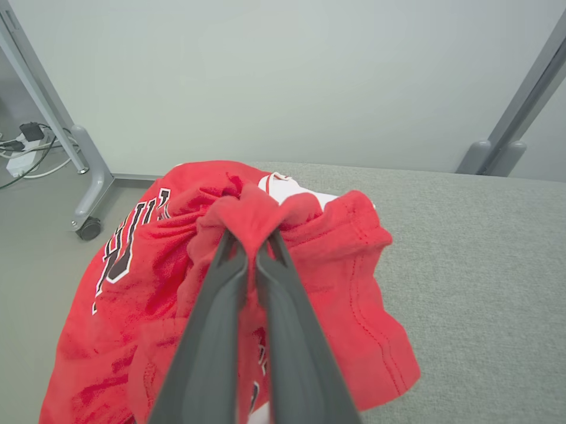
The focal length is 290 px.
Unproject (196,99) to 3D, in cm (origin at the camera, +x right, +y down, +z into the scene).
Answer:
(-19.3, -25.2, 62.5)

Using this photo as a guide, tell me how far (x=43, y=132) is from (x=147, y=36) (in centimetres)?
86.1

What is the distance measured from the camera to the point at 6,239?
774 millimetres

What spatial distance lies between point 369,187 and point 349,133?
0.315 metres

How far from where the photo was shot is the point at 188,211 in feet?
0.954

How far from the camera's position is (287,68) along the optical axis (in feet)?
1.828

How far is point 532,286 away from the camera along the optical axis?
282mm

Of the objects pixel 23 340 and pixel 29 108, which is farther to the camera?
pixel 29 108

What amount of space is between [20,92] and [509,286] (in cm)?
193.0

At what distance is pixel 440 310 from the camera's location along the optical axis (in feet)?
0.878

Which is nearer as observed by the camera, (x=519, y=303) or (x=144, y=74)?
(x=519, y=303)

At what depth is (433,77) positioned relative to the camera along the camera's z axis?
0.546 metres

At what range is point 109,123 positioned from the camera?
2.285 feet

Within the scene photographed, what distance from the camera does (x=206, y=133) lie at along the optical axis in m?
0.692

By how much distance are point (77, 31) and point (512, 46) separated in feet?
2.655

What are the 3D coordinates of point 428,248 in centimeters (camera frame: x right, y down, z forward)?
(15.1, 3.8, 31.2)

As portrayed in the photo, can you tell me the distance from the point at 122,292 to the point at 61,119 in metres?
0.741

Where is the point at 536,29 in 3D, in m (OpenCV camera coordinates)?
(0.416, -0.300, 0.471)

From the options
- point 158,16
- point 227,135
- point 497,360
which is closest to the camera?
point 497,360

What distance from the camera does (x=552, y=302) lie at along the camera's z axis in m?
0.271

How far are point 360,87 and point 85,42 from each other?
56.9 cm

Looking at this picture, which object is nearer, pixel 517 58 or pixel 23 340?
pixel 517 58

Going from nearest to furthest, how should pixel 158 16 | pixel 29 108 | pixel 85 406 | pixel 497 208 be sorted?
pixel 85 406, pixel 497 208, pixel 158 16, pixel 29 108
